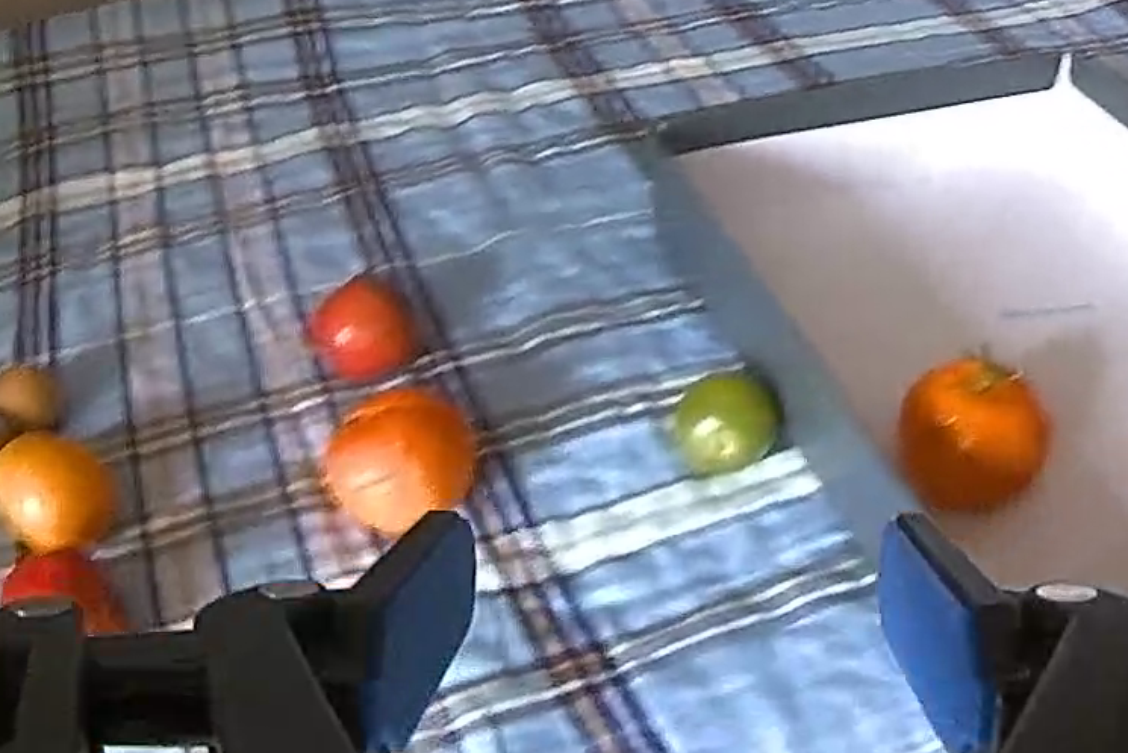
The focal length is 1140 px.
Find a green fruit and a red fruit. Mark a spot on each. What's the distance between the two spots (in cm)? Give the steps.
Green fruit: pixel (727, 420), depth: about 29.4 cm
Red fruit: pixel (365, 331), depth: about 31.7 cm
Gap in the image plane: about 10.5 cm
Depth gap = 31.7 - 29.4 = 2.3 cm
Total distance = sqrt(gap in the image plane^2 + depth gap^2) = sqrt(10.5^2 + 2.3^2) = 10.7 cm
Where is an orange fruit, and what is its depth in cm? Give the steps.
Position in the image: (971, 420)
Edges: (937, 367), (1004, 501)
Size in pixels = sqrt((1004 - 937)^2 + (501 - 367)^2) = 150 px
Physical size: about 3.9 cm
Distance from the camera = focal length * physical size / size in pixels = 1140 * 3.9 / 150 = 29.6 cm
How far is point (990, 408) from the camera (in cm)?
27.6
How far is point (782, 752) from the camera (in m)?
0.229
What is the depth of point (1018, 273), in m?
0.364
